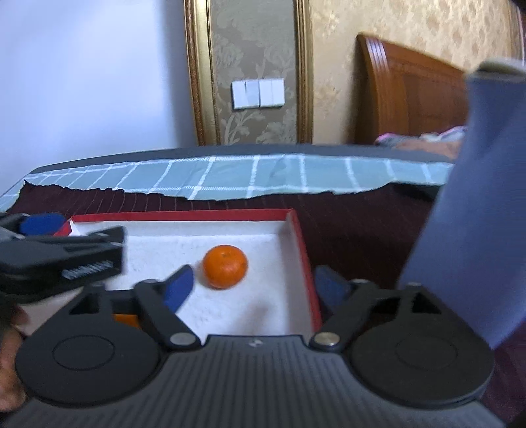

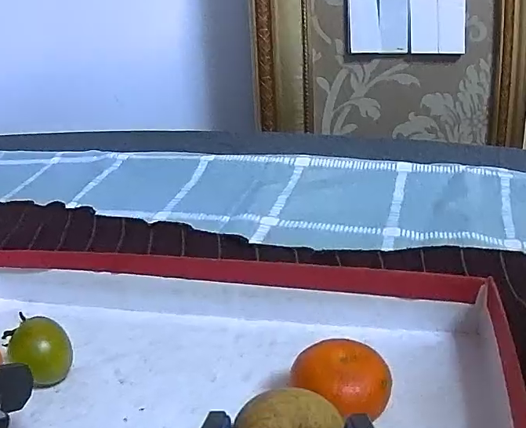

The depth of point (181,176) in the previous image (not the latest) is 17.9 in.
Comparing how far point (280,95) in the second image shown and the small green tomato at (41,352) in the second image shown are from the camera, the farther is point (280,95) in the second image shown.
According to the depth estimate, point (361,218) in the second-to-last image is 12.3 in from the camera.
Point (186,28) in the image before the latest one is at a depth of 22.7 in.
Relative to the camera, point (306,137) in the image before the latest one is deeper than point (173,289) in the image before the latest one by 30.0 in.
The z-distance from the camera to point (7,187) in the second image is 21.8 in.
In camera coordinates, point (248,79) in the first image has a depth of 28.3 in.
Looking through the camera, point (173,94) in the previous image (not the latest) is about 30.3 in away.
